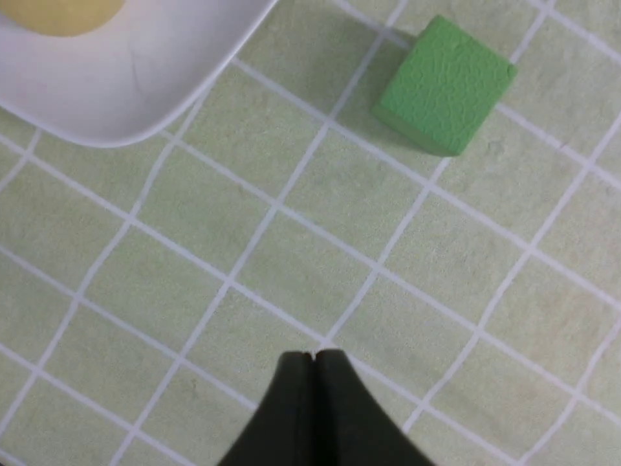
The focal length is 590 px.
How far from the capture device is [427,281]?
24.9cm

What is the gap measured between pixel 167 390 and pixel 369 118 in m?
0.144

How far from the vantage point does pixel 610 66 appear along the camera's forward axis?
24.2 cm

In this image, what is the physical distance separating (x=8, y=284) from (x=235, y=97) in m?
0.125

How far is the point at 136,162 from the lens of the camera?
9.56 inches

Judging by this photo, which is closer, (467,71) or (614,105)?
(467,71)

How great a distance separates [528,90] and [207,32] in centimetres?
13.1

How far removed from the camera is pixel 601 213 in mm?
247

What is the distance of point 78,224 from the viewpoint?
245 mm

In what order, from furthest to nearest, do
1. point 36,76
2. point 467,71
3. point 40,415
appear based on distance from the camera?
point 40,415, point 36,76, point 467,71

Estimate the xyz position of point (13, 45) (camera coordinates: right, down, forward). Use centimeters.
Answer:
(-11.9, -7.5, 23.4)

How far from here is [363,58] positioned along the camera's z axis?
0.241 metres

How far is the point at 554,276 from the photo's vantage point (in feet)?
0.817

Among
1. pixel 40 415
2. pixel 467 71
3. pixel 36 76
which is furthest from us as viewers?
pixel 40 415

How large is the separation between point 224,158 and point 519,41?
128mm

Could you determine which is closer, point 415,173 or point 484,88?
point 484,88

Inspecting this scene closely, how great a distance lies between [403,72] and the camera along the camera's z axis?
0.207m

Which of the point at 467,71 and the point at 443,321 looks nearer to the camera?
the point at 467,71

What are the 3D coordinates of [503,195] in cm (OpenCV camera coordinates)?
(7.9, -1.6, 24.6)

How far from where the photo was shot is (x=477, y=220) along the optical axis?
24.7 cm

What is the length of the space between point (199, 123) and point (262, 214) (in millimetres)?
46

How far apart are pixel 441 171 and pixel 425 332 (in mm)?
68

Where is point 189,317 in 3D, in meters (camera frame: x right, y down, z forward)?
(-0.052, 0.036, 0.249)
